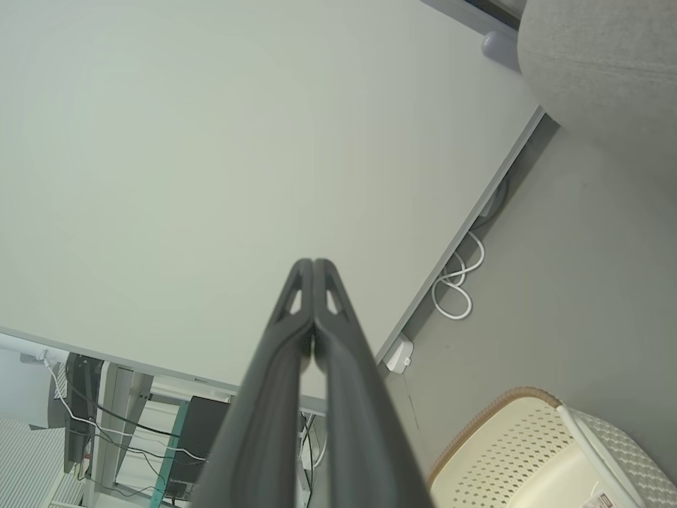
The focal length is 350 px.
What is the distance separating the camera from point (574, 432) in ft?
1.12

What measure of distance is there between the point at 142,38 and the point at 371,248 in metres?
0.57

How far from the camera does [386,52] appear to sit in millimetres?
578

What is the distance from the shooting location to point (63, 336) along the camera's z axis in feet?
2.61

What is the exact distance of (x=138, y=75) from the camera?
545mm

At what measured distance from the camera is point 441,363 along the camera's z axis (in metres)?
0.81

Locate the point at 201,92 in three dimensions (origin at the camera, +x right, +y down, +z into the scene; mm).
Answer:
(-236, -278, 572)

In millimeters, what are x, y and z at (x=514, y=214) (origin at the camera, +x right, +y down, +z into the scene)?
(368, -84, 742)

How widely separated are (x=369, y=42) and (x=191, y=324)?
711 millimetres

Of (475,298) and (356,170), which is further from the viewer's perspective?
(475,298)

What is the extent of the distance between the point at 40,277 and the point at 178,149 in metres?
0.45

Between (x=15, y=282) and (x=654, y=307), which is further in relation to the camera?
(x=15, y=282)

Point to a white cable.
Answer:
(456, 290)

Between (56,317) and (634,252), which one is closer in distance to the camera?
(634,252)

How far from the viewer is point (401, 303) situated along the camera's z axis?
0.85 m

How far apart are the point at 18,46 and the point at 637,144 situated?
81.9cm

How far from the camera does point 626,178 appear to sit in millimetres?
542

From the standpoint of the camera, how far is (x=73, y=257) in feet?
2.28
